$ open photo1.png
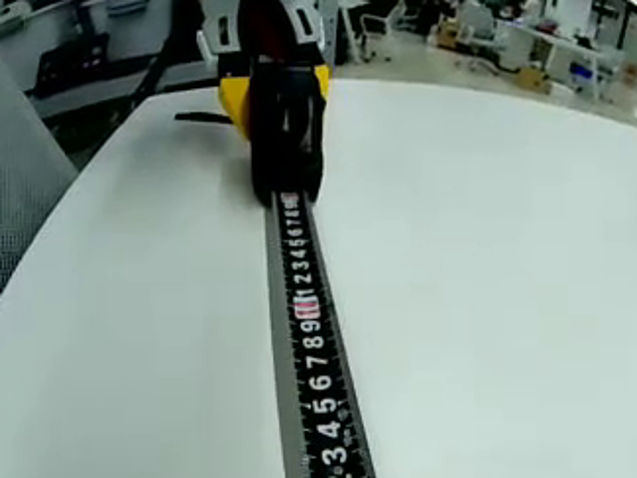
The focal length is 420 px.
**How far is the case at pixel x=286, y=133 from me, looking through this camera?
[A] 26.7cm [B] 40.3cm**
[A] 26.7cm

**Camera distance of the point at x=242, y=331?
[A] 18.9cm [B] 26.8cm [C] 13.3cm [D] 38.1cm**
[A] 18.9cm

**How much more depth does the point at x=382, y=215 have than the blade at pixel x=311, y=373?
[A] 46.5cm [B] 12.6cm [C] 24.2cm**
[B] 12.6cm

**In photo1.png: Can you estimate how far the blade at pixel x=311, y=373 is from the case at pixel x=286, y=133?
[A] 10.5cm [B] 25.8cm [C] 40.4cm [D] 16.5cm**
[D] 16.5cm

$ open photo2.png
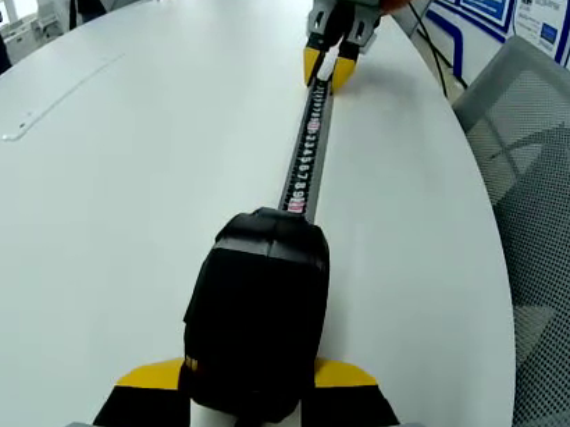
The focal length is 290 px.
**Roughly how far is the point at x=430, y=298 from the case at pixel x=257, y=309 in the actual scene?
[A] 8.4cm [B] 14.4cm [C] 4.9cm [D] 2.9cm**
[B] 14.4cm

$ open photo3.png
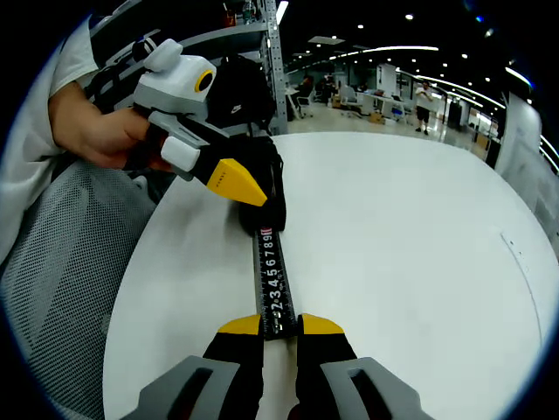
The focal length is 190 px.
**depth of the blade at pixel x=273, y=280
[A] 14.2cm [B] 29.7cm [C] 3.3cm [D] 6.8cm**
[A] 14.2cm

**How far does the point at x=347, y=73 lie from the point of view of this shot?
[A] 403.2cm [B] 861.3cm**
[A] 403.2cm

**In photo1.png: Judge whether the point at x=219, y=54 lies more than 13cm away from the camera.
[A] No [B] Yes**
[B] Yes

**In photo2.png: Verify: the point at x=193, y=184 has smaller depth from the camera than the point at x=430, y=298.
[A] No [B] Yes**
[A] No

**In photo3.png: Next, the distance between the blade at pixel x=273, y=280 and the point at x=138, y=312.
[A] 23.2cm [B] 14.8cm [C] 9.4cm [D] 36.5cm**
[B] 14.8cm

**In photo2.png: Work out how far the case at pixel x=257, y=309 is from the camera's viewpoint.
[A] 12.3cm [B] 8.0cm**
[B] 8.0cm

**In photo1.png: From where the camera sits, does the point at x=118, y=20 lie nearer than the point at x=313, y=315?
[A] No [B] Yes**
[A] No

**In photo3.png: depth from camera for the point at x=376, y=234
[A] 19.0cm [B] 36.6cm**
[A] 19.0cm

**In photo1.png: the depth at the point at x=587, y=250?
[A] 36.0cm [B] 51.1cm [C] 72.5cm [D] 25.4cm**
[D] 25.4cm

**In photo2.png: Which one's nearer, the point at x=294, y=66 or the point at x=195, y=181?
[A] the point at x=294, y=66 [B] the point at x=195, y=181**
[B] the point at x=195, y=181

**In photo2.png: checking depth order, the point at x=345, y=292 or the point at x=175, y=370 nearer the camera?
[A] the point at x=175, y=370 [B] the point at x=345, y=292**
[A] the point at x=175, y=370

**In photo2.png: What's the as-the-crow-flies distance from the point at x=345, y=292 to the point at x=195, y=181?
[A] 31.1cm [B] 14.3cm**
[B] 14.3cm

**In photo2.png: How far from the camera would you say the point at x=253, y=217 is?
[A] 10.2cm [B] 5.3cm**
[A] 10.2cm

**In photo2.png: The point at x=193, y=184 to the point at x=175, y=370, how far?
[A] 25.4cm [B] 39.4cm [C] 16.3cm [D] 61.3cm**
[C] 16.3cm

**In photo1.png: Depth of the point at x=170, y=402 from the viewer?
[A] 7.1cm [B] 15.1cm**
[B] 15.1cm

